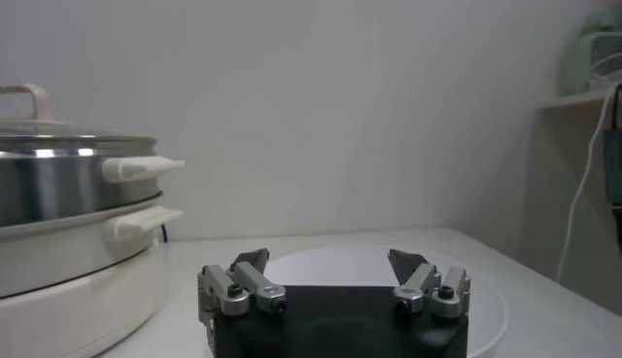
shallower of pixel (501, 333) and pixel (416, 87): pixel (501, 333)
distance camera to pixel (416, 249): 61.4 centimetres
measured depth of pixel (534, 264): 79.3 centimetres
camera range to pixel (298, 209): 73.8 centimetres
pixel (278, 105) depth estimate: 70.7 centimetres
pixel (431, 227) depth: 76.5 centimetres
